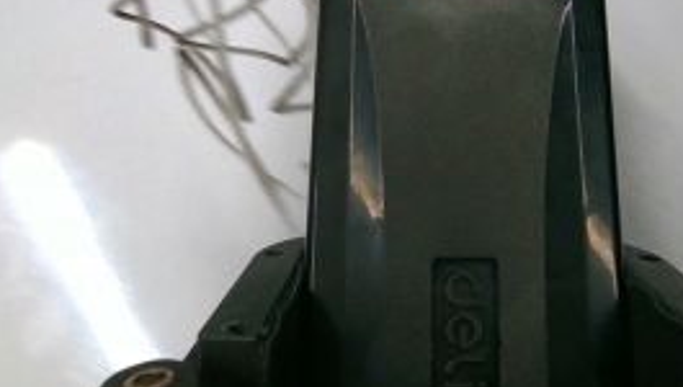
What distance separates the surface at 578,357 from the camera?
About 7.0 centimetres.

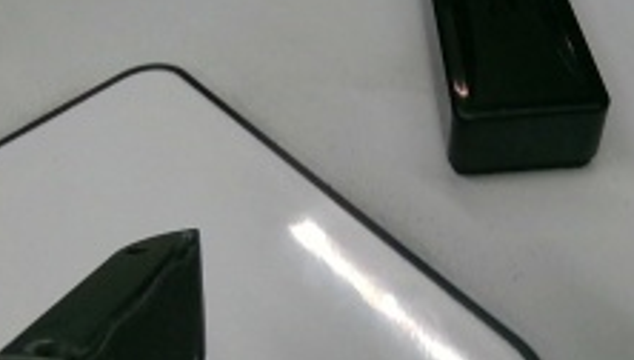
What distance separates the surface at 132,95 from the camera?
About 25.6 centimetres.

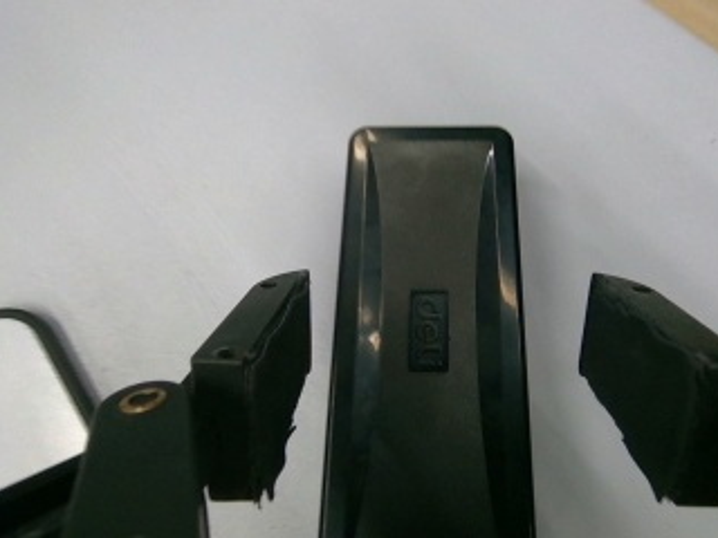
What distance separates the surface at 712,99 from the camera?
About 17.1 centimetres.

